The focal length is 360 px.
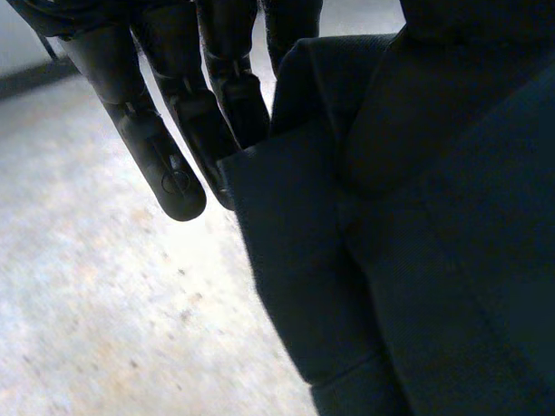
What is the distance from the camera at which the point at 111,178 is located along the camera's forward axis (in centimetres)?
84.8

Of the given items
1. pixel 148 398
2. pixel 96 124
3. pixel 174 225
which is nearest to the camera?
pixel 148 398

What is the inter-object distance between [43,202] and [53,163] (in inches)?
5.55

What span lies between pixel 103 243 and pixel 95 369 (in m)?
0.257

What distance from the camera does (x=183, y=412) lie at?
1.640 feet

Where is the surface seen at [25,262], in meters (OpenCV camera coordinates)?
(-0.505, 0.109, 0.707)

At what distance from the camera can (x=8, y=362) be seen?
0.574 m

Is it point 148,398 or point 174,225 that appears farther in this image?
point 174,225

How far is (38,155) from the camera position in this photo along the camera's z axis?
942mm

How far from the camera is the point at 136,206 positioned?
0.780m

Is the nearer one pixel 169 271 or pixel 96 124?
pixel 169 271

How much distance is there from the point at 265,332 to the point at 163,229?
12.19 inches

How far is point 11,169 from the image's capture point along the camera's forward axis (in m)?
0.915

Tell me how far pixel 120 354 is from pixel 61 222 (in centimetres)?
36.4

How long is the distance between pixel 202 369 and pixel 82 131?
781mm

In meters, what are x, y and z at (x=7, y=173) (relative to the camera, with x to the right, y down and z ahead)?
(-0.689, -0.088, 0.904)

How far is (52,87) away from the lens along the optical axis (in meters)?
1.181

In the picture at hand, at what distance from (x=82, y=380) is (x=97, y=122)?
2.386ft

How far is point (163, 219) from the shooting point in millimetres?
746

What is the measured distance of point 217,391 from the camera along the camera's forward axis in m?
0.514

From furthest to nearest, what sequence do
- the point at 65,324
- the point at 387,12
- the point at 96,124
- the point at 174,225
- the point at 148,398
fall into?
the point at 387,12 > the point at 96,124 > the point at 174,225 > the point at 65,324 > the point at 148,398

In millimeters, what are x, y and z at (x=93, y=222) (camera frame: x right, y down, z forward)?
(-394, 31, 762)

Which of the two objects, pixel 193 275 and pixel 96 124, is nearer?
pixel 193 275
